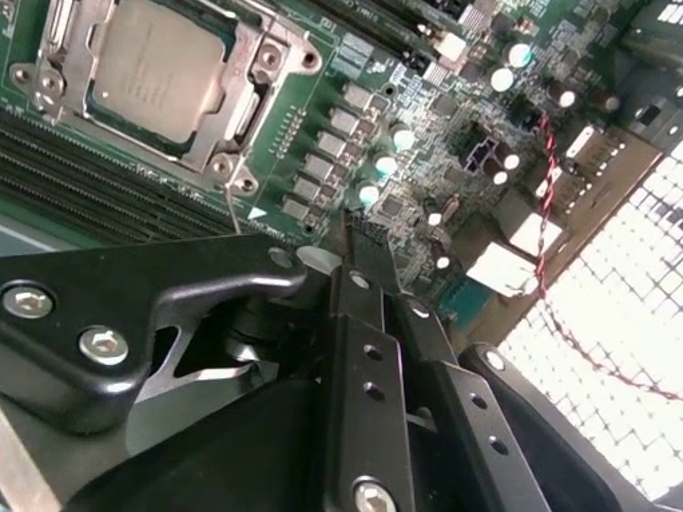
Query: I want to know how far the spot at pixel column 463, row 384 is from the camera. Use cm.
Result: Its depth is about 9.6cm.
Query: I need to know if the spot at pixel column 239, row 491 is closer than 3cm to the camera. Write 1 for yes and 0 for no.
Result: 0
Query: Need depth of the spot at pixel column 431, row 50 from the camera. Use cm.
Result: Approximately 18.6cm.
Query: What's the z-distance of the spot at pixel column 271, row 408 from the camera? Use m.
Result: About 0.079m from the camera.
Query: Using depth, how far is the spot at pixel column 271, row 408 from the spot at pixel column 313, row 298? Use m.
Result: I'd say 0.041m.
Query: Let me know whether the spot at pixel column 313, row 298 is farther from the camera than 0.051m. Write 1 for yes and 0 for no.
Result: 1
